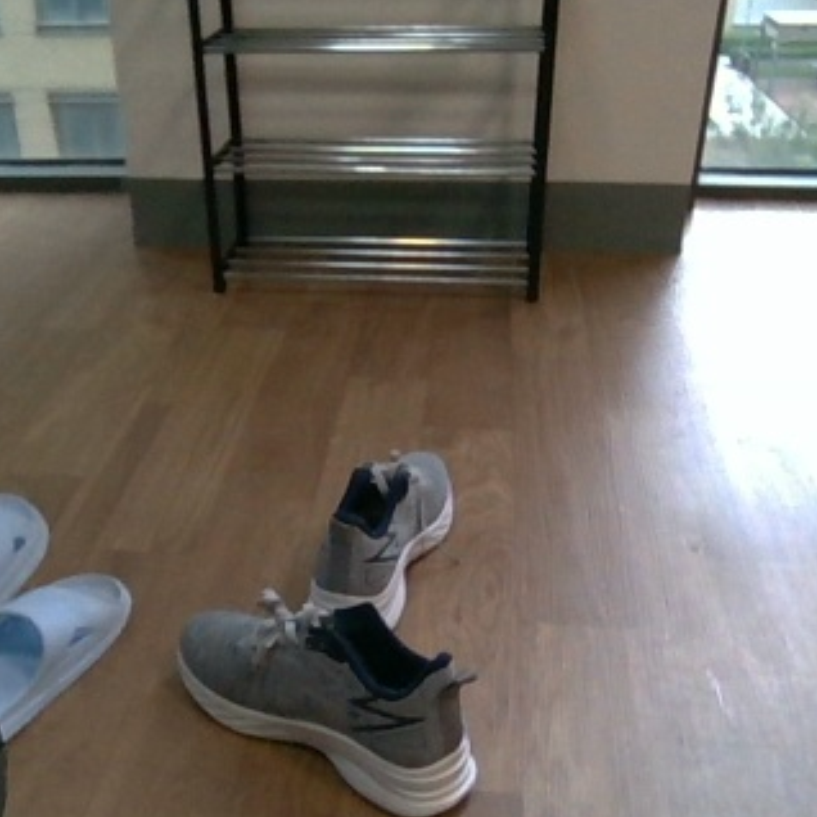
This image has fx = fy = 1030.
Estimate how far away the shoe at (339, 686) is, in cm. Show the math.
True span ≈ 11.3 cm
Edges: (308, 746), (377, 614)
Span in pixels = √((377 − 308)² + (746 − 614)²) = 149 px
Depth = focal length × true span / span in pixels = 1030 × 11.3 / 149 = 78.1 cm
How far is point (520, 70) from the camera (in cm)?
166.2
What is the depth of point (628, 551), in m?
1.015
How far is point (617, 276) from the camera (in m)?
1.701
